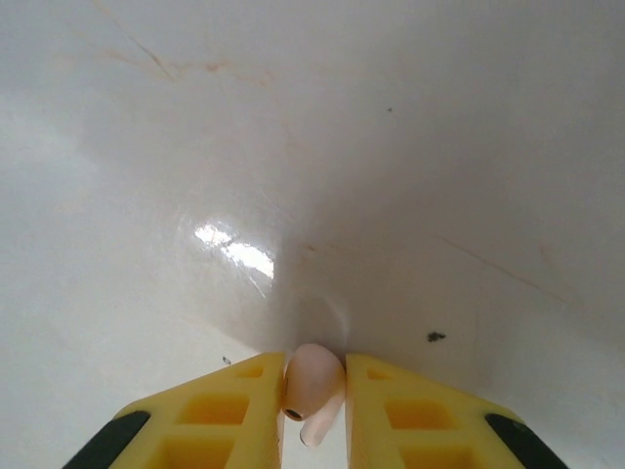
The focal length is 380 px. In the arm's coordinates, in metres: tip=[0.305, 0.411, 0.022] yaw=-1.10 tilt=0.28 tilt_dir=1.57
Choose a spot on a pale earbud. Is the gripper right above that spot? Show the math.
Pale earbud: at (313, 400)
Going straight down, the gripper lands at: (315, 372)
Gap right in the picture ≈ 0.003 m
Gap up in the picture ≈ 0.001 m
Picture right, in the arm's axes = (cos(yaw), sin(yaw)) = (cos(-1.10), sin(-1.10)) = (0.454, -0.891)
Picture up, in the arm's axes = (-sin(yaw), cos(yaw)) = (0.891, 0.454)
Move = gap right · picture right + gap up · picture up = 0.003 · (0.454, -0.891) + 0.001 · (0.891, 0.454) = (0.002, -0.002) m
Target = tip + move = (0.305, 0.411) + (0.002, -0.002) = (0.307, 0.409) m
Length of the move = √(0.002² + (-0.002)²) = 0.003 m
Lined up (within 0.02 m)? 0.003 < 0.02, so yes
